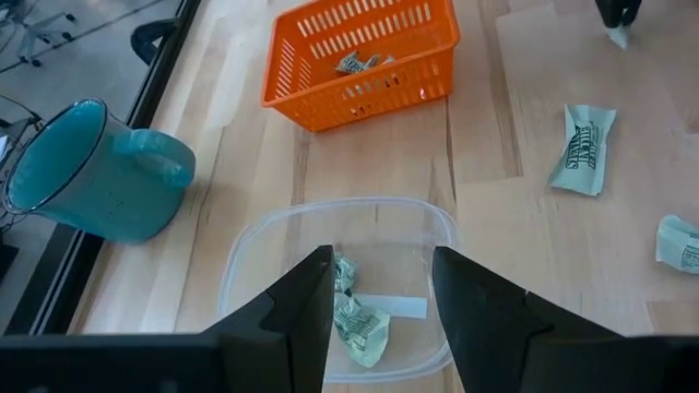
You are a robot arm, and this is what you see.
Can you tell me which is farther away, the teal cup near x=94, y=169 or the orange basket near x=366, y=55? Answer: the orange basket
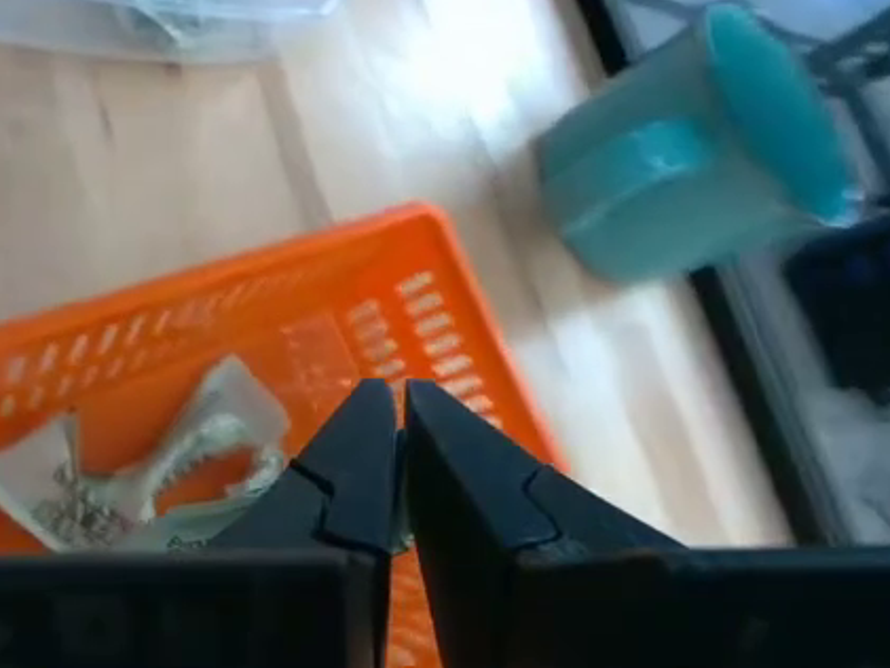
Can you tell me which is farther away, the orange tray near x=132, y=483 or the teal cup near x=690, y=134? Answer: the teal cup
